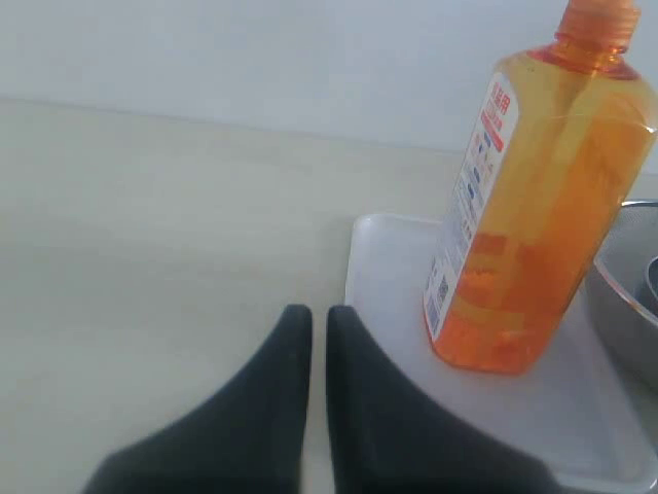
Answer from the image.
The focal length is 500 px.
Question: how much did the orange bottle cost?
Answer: can't tell from the photo

Question: Measure how far point x=224, y=359 and point x=300, y=86 are from each other. (Unit: centimetres) Tell me briefly.
Answer: The straight-line distance between point x=224, y=359 and point x=300, y=86 is 41.1 cm.

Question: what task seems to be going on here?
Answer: maybe moving the bottle on or off the tray

Question: Roughly how far is point x=423, y=21 from the white tray at x=386, y=268 in the actual scene? (Unit: centimetres) Answer in a sentence.
Answer: The Euclidean distance from point x=423, y=21 to the white tray at x=386, y=268 measures 31.6 cm.

Question: What is the Euclidean distance between point x=41, y=440 and point x=247, y=239? (Unit: centimetres) Answer in a sentence.
Answer: The vector from point x=41, y=440 to point x=247, y=239 has a length of 23.1 cm.

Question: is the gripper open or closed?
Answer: it looks closed or almost closed, with just a thin gap between the fingers.

